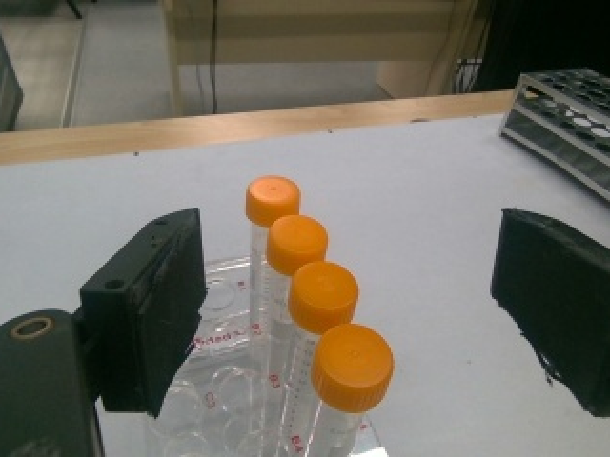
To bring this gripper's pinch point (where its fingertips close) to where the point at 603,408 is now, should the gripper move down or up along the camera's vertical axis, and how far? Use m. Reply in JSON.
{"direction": "down", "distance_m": 0.030}

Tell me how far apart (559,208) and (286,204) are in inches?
13.10

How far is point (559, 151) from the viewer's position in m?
0.42

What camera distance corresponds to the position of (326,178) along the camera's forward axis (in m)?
0.38

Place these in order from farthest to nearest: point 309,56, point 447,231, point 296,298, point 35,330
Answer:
point 309,56 > point 447,231 > point 296,298 > point 35,330

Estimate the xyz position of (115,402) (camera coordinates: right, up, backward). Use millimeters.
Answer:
(-32, -29, -68)

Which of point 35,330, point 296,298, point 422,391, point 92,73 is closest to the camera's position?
point 35,330

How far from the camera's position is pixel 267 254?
0.14m

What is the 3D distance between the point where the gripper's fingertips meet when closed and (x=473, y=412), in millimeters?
171

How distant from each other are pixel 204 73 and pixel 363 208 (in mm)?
1381

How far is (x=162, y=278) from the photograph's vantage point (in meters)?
0.07

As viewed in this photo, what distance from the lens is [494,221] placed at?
356 millimetres

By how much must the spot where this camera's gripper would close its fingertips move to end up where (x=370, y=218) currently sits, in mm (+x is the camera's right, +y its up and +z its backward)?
(44, 11, -234)

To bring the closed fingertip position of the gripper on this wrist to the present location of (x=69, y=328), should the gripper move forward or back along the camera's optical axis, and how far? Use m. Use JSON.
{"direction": "back", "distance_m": 0.050}

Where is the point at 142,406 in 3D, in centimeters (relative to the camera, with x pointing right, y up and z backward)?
(-2.7, -2.9, -6.8)

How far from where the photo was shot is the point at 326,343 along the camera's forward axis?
0.11 meters

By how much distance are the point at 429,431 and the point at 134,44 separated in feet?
9.23

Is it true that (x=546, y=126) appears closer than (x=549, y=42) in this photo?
Yes

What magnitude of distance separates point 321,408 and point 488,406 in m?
0.16

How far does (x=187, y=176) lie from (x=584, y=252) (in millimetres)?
332

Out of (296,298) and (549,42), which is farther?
(549,42)

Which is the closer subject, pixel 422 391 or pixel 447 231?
pixel 422 391

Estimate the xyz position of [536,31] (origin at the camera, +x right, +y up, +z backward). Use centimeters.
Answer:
(70.2, 59.8, -124.2)

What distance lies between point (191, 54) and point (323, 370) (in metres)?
1.53

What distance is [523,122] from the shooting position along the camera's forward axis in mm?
459

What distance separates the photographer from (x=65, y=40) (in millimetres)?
2450

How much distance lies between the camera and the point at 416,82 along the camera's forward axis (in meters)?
1.89
